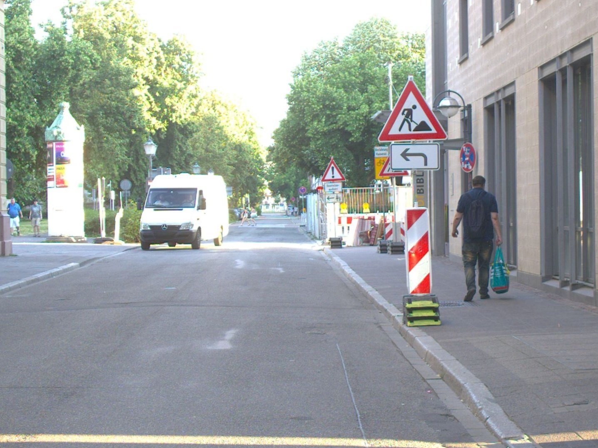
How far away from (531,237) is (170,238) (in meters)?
23.0

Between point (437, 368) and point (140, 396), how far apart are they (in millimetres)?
3545

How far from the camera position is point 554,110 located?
2181cm

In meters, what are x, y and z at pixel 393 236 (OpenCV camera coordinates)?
(3.17, 0.42, 47.82)

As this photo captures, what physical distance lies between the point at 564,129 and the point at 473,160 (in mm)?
7295

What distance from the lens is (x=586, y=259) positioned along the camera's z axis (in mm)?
19573

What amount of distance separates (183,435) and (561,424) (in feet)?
8.51

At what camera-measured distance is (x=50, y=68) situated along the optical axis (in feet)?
249

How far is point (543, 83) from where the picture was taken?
74.1ft

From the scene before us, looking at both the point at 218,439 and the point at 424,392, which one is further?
the point at 424,392

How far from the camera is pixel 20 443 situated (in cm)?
912

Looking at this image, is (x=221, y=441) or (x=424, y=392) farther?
(x=424, y=392)

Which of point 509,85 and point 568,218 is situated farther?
point 509,85

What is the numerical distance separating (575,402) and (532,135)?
542 inches

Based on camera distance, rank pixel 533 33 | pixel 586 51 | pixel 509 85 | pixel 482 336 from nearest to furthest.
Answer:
pixel 482 336 → pixel 586 51 → pixel 533 33 → pixel 509 85

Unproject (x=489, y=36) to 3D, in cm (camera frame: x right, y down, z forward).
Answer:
(381, -372, 2850)

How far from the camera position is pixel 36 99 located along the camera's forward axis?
73.9 meters

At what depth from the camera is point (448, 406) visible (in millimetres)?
11169

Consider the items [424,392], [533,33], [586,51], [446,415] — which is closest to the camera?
[446,415]

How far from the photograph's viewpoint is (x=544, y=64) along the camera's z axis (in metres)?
22.6

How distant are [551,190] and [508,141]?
4.42 m

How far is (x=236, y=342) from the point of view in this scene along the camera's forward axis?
613 inches

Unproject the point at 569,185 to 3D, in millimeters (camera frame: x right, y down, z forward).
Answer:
(4098, -581, 21652)
